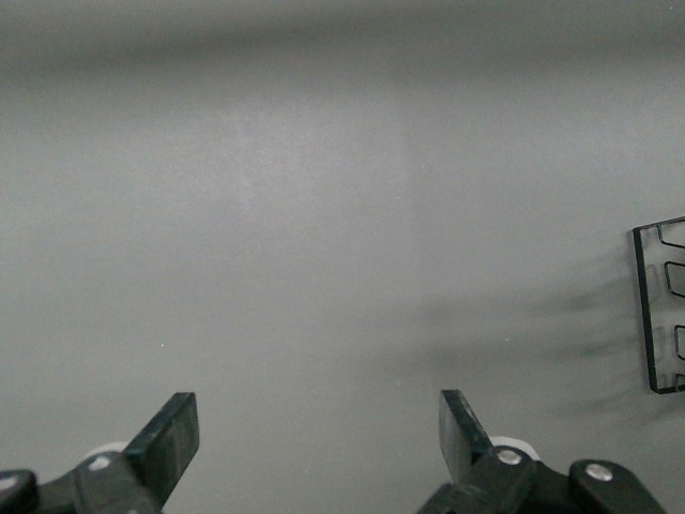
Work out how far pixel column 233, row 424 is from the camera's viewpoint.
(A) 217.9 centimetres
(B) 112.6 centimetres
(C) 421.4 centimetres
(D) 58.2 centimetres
(D) 58.2 centimetres
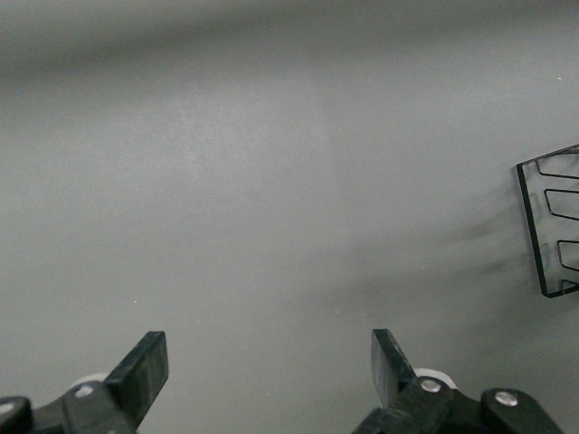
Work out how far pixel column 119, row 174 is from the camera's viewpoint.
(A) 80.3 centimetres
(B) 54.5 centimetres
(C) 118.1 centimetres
(B) 54.5 centimetres
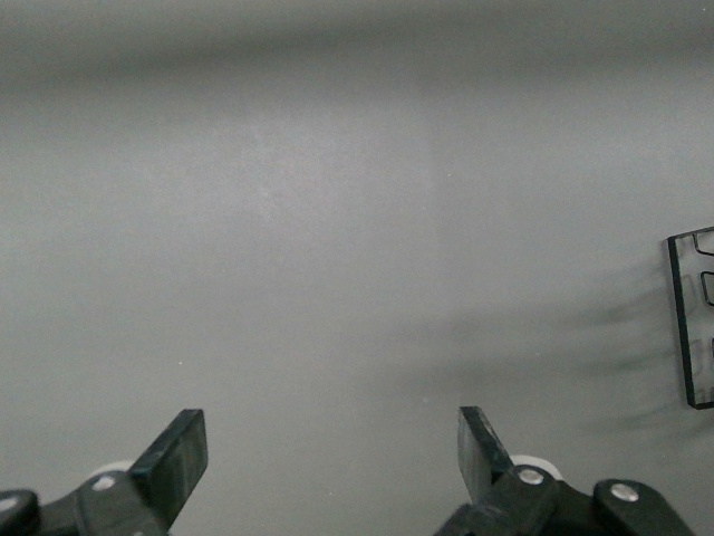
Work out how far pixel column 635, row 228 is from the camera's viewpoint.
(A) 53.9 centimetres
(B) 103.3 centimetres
(A) 53.9 centimetres
